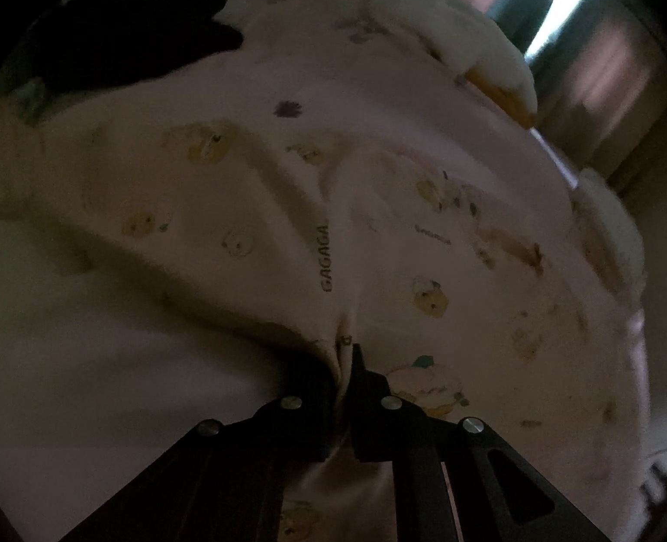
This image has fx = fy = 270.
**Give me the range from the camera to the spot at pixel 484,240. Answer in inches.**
7.5 in

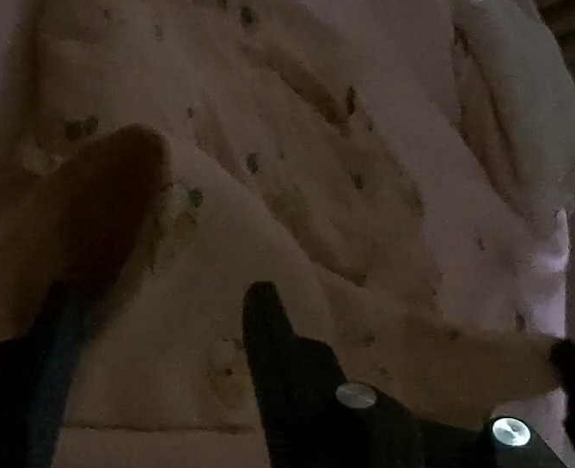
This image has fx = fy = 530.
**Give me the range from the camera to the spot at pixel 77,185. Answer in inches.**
5.3 in

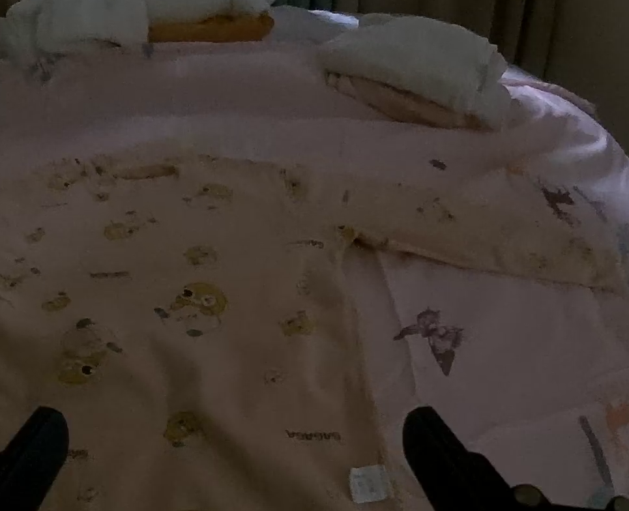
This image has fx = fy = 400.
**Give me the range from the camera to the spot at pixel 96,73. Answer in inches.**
22.1 in

